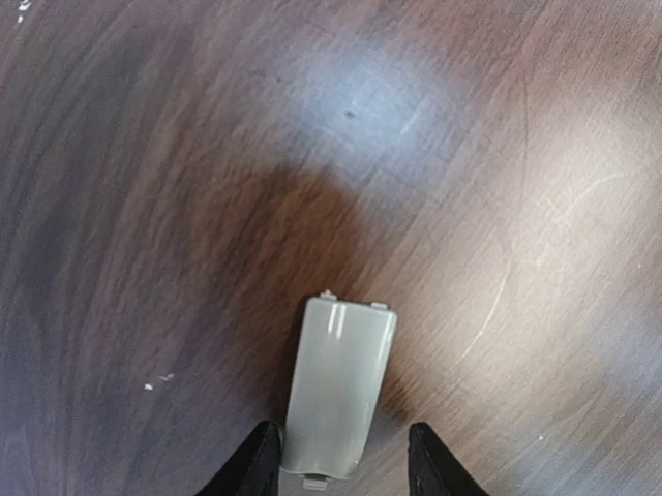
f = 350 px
<question>What's the distance from my viewpoint to the thin grey-beige plastic cover seen at (339, 388) (inches)? Just the number.</question>
<answer>3.4</answer>
<question>The surface at (484, 413) is how far from the camera (inches)? Just the number.</question>
<answer>4.0</answer>
<question>How far from the camera would you say the surface at (314, 104) is (inches)? Just the number.</question>
<answer>3.1</answer>
<question>Give me the range from the camera to the surface at (154, 289). Report lengths in inches. Just the number.</question>
<answer>3.5</answer>
<question>Work out how far the surface at (552, 282) is from the thin grey-beige plastic cover seen at (339, 388). Report lengths in inches. Just the number.</question>
<answer>2.8</answer>
<question>I want to know how far the surface at (208, 145) is from the camera. Report lengths in inches. Just the number.</question>
<answer>3.2</answer>
